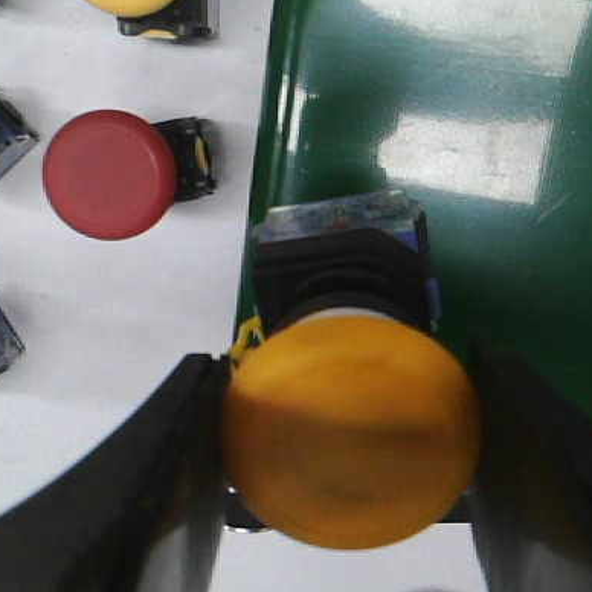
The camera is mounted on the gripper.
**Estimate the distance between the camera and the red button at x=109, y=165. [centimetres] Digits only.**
21.7

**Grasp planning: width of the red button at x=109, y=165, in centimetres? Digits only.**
3.8

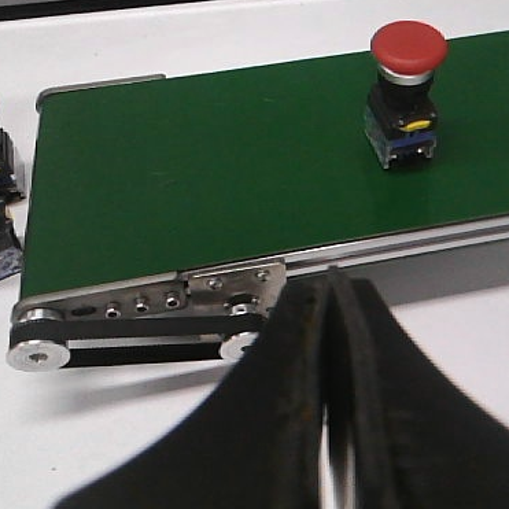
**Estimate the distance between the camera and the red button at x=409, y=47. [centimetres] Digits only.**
32.8

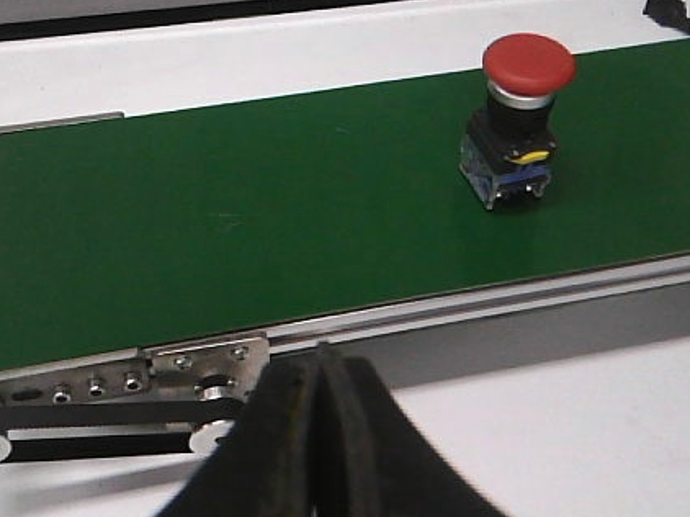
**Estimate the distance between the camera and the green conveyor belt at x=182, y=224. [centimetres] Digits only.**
37.9

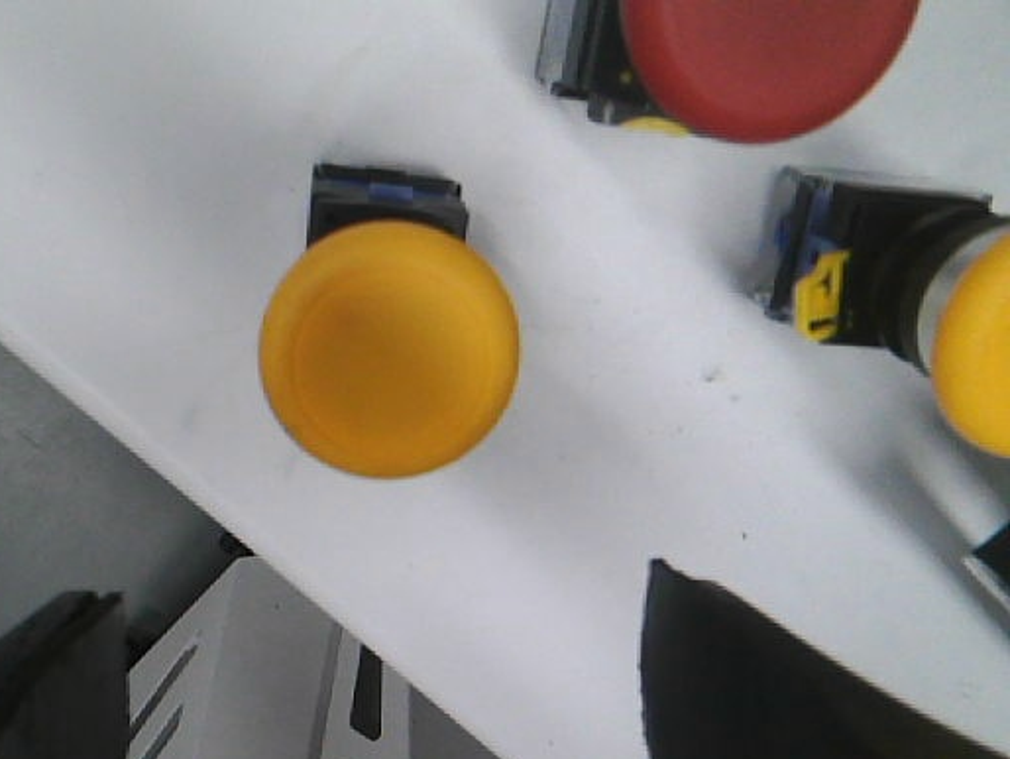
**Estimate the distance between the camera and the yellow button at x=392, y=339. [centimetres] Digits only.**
13.7

